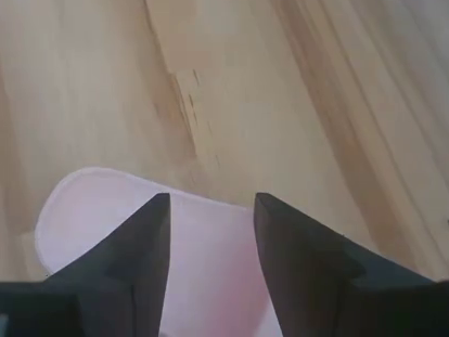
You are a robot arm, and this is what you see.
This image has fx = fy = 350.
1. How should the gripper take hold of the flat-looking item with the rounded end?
Close the fingers gently on its edge, and avoid scraping the surface beneath it.
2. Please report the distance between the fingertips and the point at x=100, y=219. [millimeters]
128 millimeters
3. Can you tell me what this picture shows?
A dark two-fingered gripper is held over a pale pink, round-ended object on a light wooden surface.
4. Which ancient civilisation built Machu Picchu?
The Inca
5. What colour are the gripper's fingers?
They are black or very dark grey.
